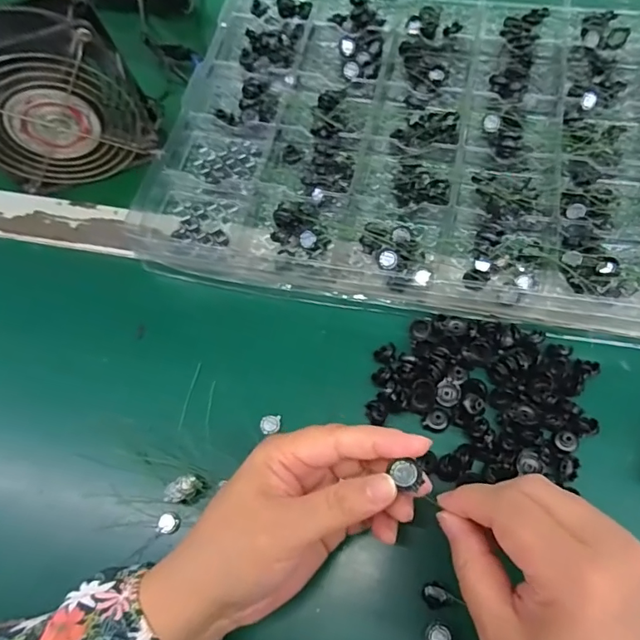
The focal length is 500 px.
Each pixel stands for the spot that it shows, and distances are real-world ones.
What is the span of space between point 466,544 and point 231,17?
0.467m

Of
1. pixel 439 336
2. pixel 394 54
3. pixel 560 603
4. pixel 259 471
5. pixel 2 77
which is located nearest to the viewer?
pixel 560 603

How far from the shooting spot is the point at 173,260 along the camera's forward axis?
380 mm

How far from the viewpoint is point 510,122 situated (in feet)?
1.267

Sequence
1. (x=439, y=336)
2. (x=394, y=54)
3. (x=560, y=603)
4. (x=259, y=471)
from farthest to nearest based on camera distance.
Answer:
(x=394, y=54) → (x=439, y=336) → (x=259, y=471) → (x=560, y=603)

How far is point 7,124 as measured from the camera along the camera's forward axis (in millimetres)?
397

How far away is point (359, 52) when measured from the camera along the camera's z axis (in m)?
0.445

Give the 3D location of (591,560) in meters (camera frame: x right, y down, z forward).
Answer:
(0.099, 0.088, 0.166)

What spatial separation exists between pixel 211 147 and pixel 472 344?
0.257 metres

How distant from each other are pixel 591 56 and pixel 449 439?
1.106 feet

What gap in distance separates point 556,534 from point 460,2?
0.444m

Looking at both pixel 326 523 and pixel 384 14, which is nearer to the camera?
pixel 326 523

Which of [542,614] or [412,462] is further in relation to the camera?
[412,462]

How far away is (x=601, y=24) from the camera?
0.419 metres

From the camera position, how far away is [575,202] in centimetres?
34.5

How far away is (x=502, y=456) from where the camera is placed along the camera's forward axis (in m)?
0.286

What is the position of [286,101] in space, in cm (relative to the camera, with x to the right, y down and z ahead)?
(-2.3, -17.3, 43.2)

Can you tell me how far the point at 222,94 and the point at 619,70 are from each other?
0.322 metres

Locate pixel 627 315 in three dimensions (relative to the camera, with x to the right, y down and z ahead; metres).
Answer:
(0.206, -0.001, 0.318)

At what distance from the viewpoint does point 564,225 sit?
0.340 metres

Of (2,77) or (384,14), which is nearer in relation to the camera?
(2,77)

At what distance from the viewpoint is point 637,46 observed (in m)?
0.406

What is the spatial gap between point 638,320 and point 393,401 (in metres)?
0.172
